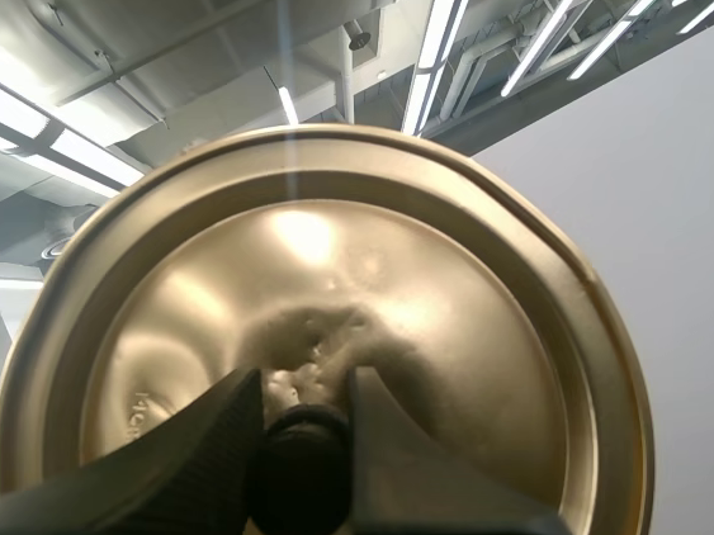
Out of the point at <89, 6> and the point at <656, 265>, the one further from the camera is the point at <89, 6>.
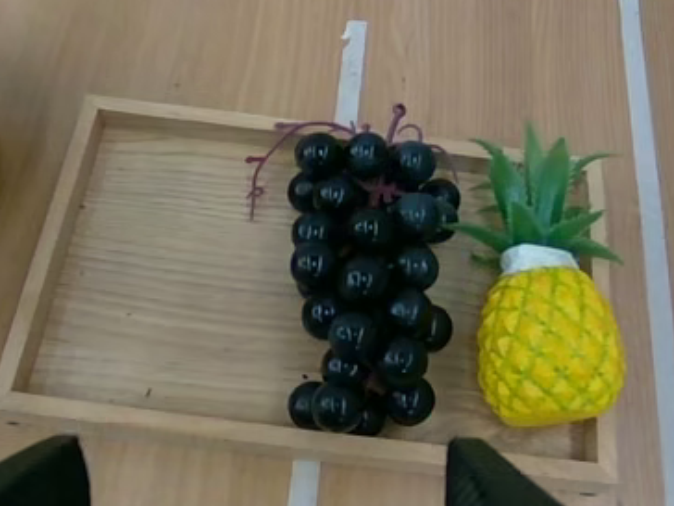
Out of the point at <510, 47> and the point at <632, 505>, the one further from the camera is the point at <510, 47>.
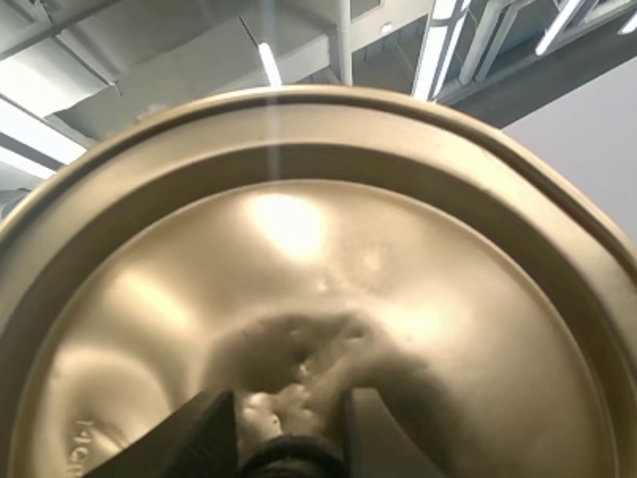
Out of the point at <404, 67> and the point at <290, 318>, the one further from the camera is the point at <404, 67>.
